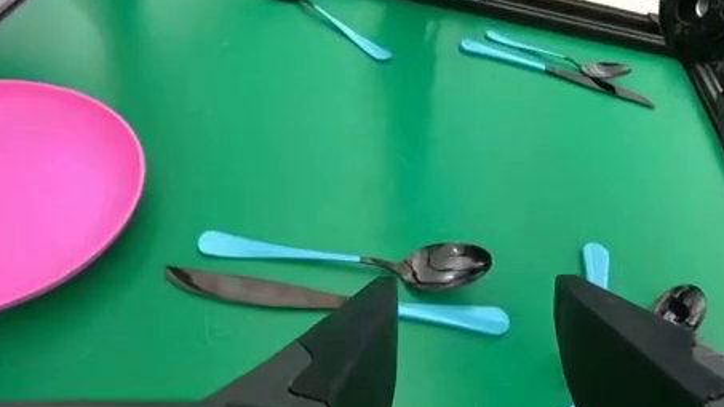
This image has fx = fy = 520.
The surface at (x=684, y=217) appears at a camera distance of 440mm.
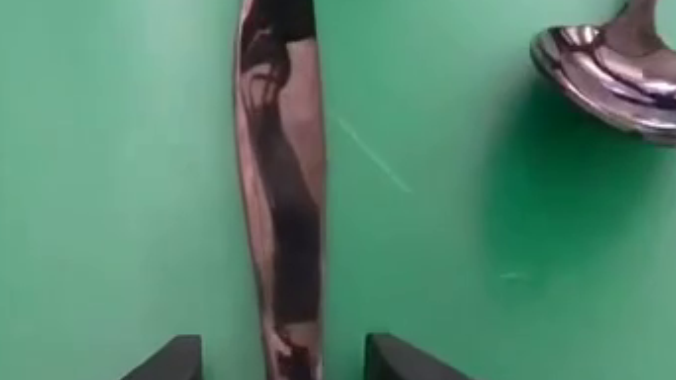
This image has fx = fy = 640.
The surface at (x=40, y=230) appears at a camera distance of 109mm.
